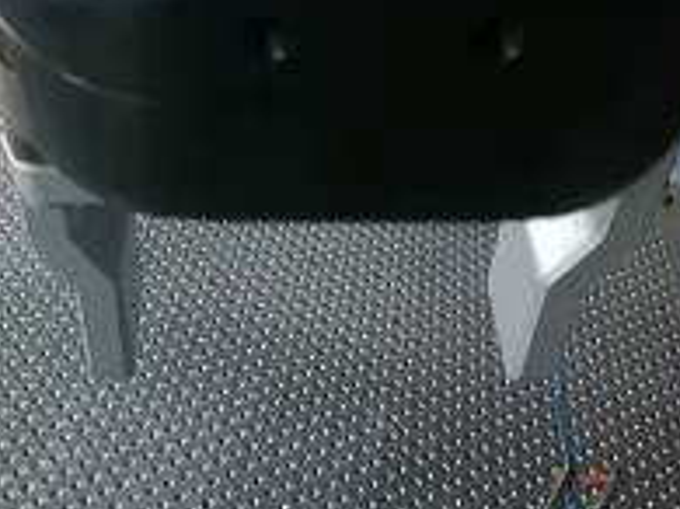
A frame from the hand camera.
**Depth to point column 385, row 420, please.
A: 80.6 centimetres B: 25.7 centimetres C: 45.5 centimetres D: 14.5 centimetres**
A

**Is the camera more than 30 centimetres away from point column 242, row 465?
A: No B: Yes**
B

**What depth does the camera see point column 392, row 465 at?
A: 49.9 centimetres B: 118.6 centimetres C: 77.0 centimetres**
C

